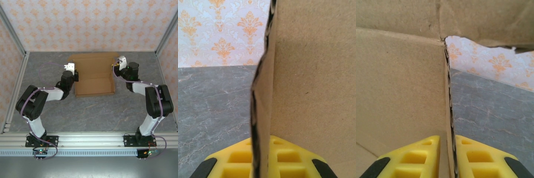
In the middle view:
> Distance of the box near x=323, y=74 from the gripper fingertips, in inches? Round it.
~2 inches
